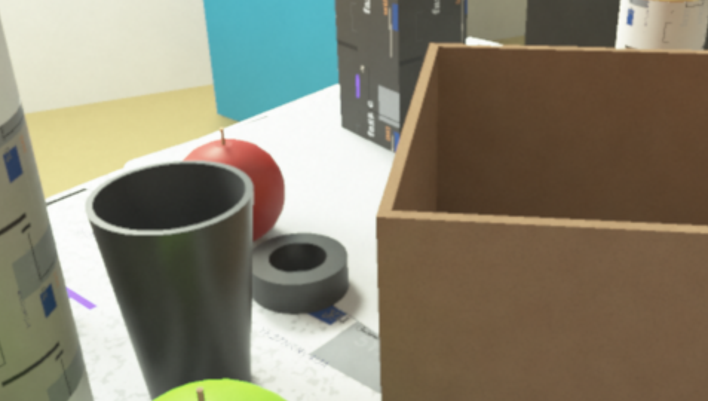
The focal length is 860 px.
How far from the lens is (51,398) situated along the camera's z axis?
0.33m

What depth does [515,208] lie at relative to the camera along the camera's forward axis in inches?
19.78

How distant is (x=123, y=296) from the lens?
358mm

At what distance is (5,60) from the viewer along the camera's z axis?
0.969ft

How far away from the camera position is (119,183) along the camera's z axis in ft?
1.25

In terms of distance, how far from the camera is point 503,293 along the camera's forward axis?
0.991 feet

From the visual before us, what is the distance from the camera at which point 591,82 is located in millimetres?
460

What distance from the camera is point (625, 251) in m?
0.29
